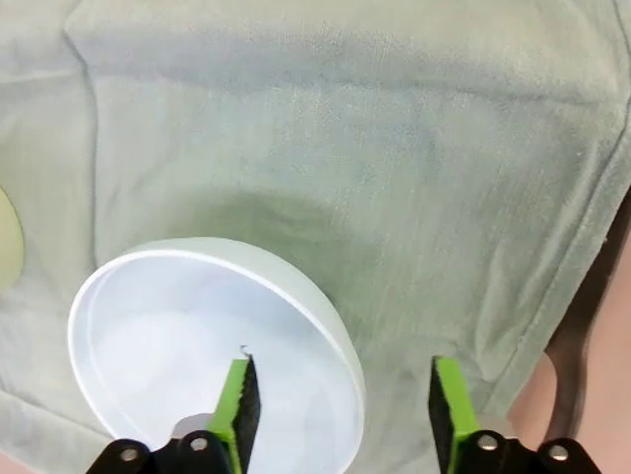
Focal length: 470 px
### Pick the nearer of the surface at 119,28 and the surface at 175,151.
The surface at 119,28

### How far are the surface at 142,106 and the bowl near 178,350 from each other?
Roughly 9.5 centimetres

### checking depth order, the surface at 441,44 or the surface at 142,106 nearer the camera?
The surface at 441,44

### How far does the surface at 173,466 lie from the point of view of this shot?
Roughly 9.6 centimetres

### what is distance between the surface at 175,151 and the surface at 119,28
Roughly 5.3 centimetres

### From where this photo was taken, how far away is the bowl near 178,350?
Roughly 16.9 centimetres

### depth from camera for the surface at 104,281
Roughly 15.1 centimetres

